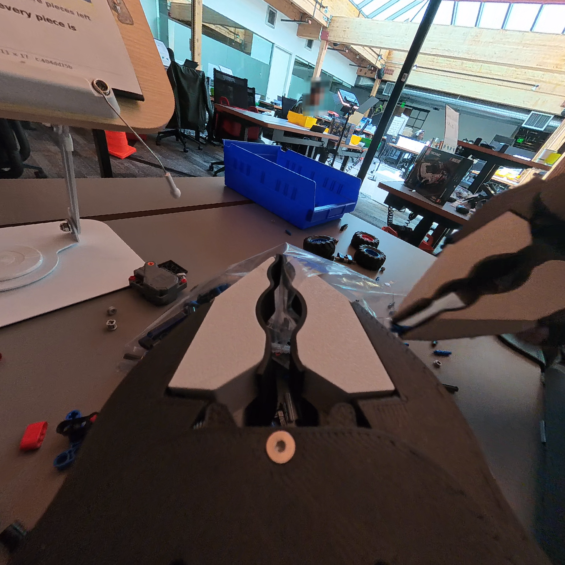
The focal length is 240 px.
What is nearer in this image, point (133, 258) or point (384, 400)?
point (384, 400)

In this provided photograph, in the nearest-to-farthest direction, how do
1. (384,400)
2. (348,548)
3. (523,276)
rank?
(348,548) → (384,400) → (523,276)

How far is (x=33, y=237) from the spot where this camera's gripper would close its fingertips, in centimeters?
32.6

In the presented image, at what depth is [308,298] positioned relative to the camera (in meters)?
0.10

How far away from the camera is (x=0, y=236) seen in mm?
271

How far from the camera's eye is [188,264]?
0.33 m

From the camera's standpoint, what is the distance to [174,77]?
2.92 meters

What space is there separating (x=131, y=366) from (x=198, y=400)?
177 millimetres

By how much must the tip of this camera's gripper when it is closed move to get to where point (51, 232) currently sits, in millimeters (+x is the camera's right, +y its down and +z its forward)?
(-291, -48, 147)

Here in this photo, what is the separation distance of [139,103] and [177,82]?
3788 millimetres

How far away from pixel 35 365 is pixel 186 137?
15.126 ft

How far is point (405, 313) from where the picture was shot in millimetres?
151

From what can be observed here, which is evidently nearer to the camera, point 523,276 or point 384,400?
point 384,400

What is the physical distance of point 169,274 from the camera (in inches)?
10.47

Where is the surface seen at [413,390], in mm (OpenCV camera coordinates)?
(35, 29, 64)

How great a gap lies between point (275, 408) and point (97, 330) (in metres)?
0.18

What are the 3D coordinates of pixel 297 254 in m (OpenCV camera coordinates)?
(0.013, -0.026, 0.219)

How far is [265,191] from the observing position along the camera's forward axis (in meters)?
0.54

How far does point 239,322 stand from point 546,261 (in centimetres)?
17.7

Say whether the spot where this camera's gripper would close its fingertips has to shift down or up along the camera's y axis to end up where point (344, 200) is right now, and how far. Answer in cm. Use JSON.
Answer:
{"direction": "up", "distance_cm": 19.9}

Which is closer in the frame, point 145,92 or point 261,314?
point 261,314

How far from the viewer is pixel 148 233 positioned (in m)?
0.36

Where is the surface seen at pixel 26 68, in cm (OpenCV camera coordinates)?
(-16.8, -14.0, 15.5)

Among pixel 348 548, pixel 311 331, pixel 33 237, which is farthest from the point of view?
pixel 33 237

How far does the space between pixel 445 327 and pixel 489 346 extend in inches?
11.82

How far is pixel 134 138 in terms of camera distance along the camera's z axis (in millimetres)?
3283

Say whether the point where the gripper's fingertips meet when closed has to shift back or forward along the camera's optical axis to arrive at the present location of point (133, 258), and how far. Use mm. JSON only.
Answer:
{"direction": "forward", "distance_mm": 151}
